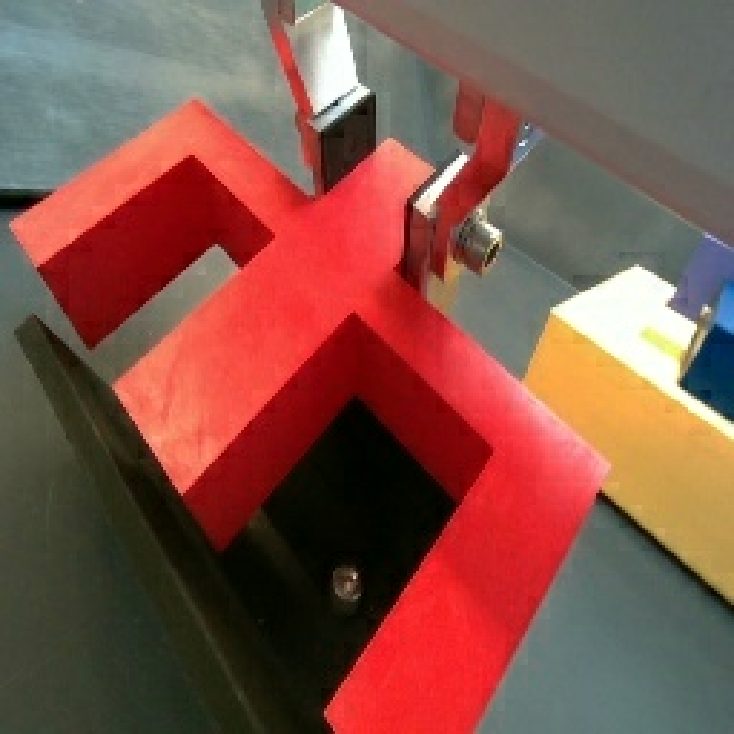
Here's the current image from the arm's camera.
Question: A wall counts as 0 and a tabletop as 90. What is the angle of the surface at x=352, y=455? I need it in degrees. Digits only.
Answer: 42

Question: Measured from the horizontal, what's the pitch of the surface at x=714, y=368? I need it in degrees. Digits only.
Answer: 87

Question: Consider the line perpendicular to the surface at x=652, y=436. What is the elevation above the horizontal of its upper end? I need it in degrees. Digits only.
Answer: 0

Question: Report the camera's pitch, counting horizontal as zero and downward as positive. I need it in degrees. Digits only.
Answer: 29

